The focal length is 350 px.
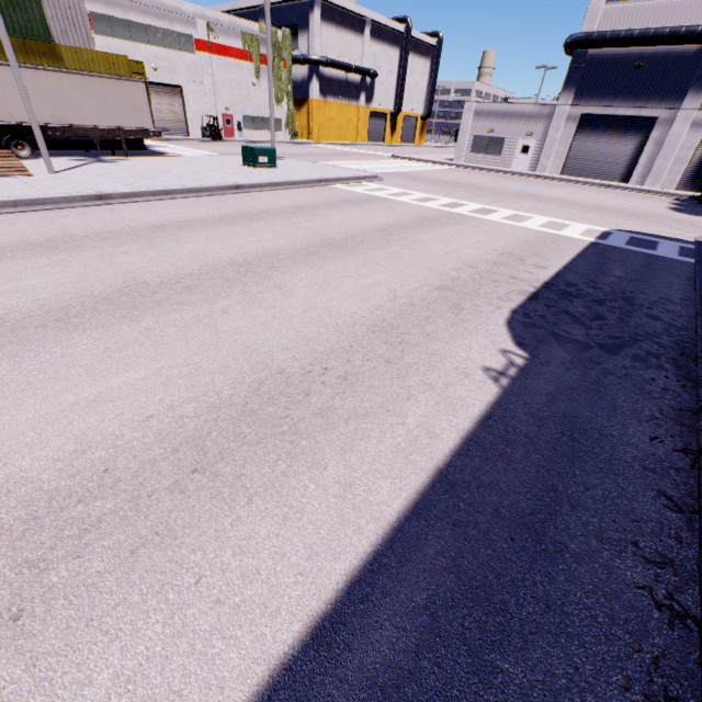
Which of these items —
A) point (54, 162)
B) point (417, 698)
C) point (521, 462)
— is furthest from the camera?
point (54, 162)

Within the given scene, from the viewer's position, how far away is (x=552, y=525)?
9.50 ft

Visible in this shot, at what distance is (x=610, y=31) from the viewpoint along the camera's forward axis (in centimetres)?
2450

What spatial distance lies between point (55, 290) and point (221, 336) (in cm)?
327

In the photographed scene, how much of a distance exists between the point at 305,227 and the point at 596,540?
976 cm

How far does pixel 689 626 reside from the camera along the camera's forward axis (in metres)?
2.35

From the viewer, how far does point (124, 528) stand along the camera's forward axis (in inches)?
104

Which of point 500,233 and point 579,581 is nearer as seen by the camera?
point 579,581

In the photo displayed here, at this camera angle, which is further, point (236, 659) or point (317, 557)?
point (317, 557)

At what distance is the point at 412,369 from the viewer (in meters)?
4.65

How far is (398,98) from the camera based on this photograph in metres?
58.5

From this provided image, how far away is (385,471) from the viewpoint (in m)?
3.24

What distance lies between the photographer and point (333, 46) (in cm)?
4731

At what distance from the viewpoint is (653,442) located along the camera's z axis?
12.5ft

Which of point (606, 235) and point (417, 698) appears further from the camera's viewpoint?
point (606, 235)

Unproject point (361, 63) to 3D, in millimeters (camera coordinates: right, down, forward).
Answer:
(1534, -42400, 51688)

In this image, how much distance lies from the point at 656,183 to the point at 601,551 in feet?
114

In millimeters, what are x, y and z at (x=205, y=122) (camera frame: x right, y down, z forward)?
(-16006, -25187, 38656)

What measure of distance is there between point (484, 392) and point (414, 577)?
2.47 m

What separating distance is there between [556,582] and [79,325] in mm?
6203

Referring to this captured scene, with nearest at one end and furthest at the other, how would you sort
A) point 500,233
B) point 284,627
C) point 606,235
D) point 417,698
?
point 417,698, point 284,627, point 500,233, point 606,235

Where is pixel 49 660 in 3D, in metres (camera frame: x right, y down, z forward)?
(-1.70, 1.75, 1.98)

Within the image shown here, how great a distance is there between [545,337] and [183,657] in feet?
19.2
